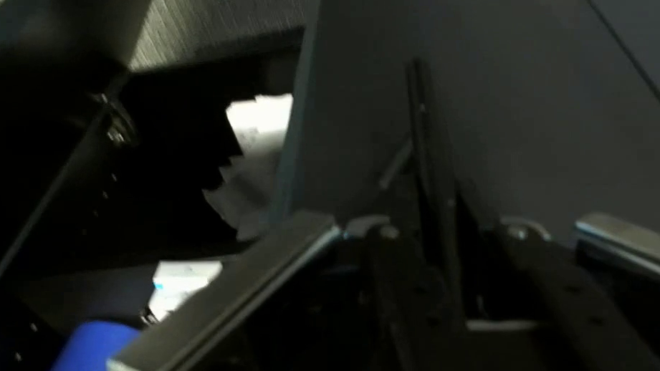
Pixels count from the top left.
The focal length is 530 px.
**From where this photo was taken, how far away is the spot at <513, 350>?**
9.2 cm

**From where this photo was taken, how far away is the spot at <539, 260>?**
11.3 cm

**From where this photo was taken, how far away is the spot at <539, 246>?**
11.7 cm

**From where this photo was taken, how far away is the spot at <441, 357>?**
8.6 cm

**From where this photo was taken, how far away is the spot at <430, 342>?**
9.0 cm

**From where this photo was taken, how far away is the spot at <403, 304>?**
10.2 cm

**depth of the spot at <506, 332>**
9.6 cm

